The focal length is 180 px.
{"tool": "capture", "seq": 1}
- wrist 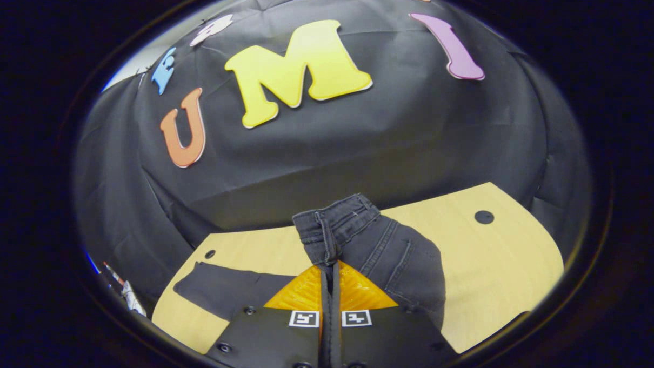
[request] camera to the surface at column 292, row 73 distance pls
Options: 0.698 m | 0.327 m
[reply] 0.327 m
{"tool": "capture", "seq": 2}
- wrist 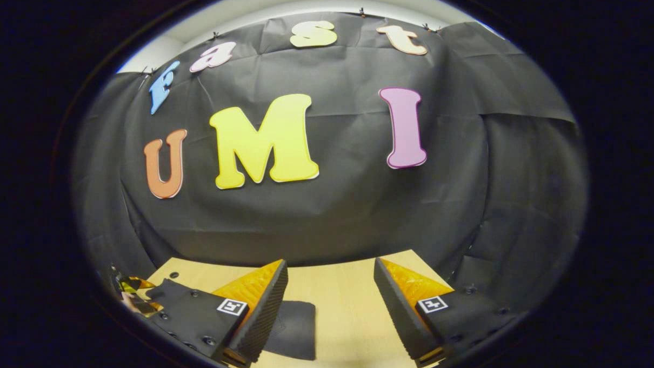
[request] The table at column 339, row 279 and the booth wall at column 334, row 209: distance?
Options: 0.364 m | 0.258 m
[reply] 0.258 m
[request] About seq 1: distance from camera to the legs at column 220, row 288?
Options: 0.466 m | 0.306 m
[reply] 0.306 m
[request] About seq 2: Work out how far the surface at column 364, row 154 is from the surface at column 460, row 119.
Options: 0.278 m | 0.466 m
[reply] 0.466 m
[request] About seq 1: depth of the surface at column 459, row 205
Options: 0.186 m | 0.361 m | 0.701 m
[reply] 0.361 m
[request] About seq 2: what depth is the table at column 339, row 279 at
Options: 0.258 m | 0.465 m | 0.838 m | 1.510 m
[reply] 0.465 m
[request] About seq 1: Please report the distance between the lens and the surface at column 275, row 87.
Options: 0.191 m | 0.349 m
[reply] 0.349 m
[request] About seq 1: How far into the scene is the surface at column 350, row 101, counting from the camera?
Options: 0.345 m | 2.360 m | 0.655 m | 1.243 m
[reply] 0.345 m
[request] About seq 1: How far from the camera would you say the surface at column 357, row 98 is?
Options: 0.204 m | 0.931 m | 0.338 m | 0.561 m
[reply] 0.338 m
